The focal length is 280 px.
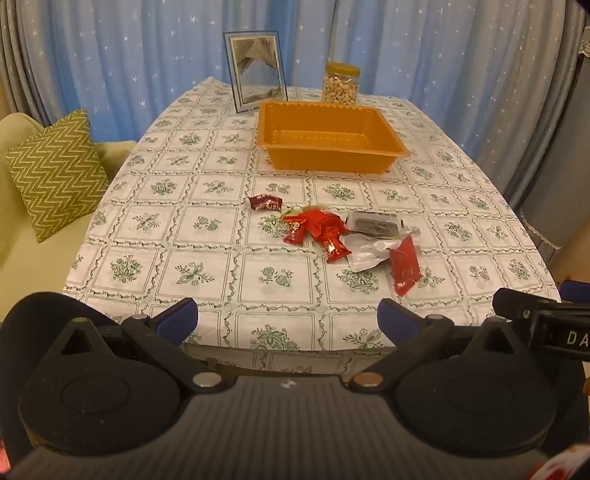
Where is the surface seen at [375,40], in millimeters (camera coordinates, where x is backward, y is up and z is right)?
(-802, 718, 325)

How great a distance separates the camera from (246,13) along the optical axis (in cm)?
71.3

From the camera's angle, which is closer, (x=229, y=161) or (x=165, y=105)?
(x=229, y=161)

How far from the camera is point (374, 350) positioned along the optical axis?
0.925 ft

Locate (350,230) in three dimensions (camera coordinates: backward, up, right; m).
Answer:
(-0.375, 0.004, 0.087)

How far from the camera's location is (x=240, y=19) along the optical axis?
2.402 ft

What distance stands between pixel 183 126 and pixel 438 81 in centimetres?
101.1

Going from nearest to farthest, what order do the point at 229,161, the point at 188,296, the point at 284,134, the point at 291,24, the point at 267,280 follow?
1. the point at 188,296
2. the point at 267,280
3. the point at 229,161
4. the point at 284,134
5. the point at 291,24

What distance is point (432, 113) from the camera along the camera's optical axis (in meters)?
1.020

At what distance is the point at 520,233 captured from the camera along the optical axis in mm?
408

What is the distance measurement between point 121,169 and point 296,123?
1.310ft

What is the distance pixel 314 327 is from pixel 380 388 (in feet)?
0.788

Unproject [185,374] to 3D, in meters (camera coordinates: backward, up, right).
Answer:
(-0.061, -0.036, -0.026)

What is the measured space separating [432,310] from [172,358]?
12.67 inches

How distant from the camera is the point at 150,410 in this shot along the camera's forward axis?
4.5 centimetres

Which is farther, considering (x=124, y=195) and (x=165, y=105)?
(x=165, y=105)

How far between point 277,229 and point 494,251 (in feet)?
1.210

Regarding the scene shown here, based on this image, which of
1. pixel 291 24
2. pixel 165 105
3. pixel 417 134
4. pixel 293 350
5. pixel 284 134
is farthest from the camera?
pixel 165 105

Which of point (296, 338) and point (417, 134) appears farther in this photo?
point (417, 134)

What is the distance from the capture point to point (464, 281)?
33.3cm

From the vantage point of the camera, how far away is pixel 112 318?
269mm

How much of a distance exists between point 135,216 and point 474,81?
1.242m

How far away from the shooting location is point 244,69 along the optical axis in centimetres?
60.5
